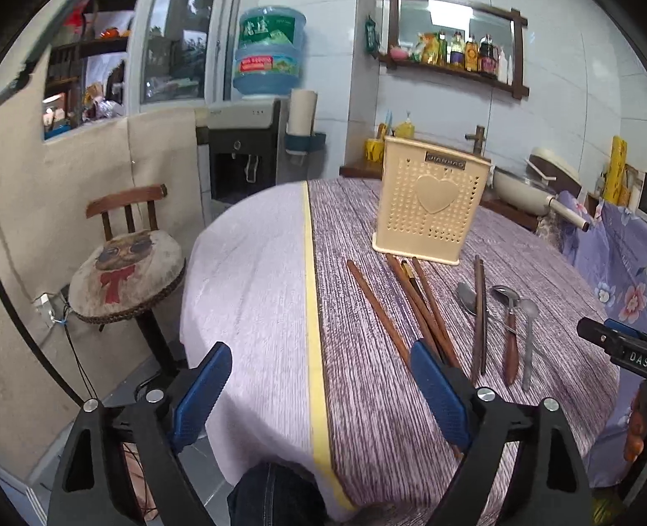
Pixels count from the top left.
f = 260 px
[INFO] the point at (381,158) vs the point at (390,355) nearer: the point at (390,355)
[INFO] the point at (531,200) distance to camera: 0.657 metres
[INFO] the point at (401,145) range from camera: 0.268 metres
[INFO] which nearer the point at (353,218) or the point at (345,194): the point at (353,218)
